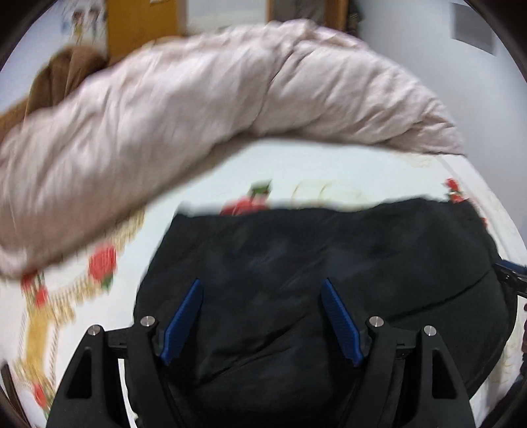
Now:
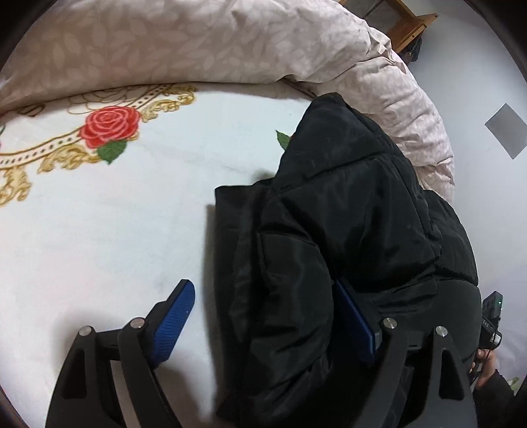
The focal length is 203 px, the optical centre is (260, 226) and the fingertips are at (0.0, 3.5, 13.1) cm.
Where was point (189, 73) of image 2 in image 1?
[134, 202]
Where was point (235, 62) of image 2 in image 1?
[155, 175]
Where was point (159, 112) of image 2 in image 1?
[125, 244]
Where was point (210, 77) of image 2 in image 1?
[149, 194]
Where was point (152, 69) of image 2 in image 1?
[108, 216]
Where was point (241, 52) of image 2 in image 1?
[151, 167]
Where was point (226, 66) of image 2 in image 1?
[152, 181]
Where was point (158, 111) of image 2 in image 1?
[124, 244]
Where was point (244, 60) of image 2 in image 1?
[159, 169]
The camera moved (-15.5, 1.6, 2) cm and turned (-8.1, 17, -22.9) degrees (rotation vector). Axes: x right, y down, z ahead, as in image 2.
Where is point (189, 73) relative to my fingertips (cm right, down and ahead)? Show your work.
Same point in image 1: (134, 202)
Lens distortion: too large to triangulate
Estimated depth ≈ 18.0 cm
Right of the camera ≈ -8.5 cm
Down from the camera ≈ -18.2 cm
From the fingertips = (right, down, depth) - fingertips = (-8.5, -18.2, 18.0) - (0.0, 3.5, 13.1) = (-8.5, -21.7, 4.9) cm
Would the fingertips close on that exact spot? no
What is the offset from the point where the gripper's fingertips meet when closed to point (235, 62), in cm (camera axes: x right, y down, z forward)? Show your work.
Same point in image 1: (155, 175)
Lens distortion: too large to triangulate
Estimated depth ≈ 19.0 cm
Right of the camera ≈ -3.1 cm
Down from the camera ≈ -20.4 cm
From the fingertips = (right, down, depth) - fingertips = (-3.1, -20.4, 19.0) - (0.0, 3.5, 13.1) = (-3.1, -23.9, 5.9) cm
Would the fingertips close on that exact spot? no
